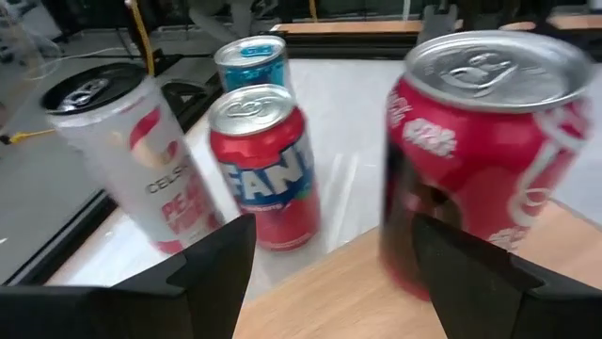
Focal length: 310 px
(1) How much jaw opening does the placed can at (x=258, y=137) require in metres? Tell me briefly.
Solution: Something like 0.058 m.
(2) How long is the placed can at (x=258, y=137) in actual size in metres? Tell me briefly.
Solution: About 0.125 m, I think.
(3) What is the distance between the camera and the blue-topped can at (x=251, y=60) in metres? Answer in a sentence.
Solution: It's about 0.215 m away.
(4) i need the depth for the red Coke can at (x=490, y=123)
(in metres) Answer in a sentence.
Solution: It's roughly 0.096 m from the lens.
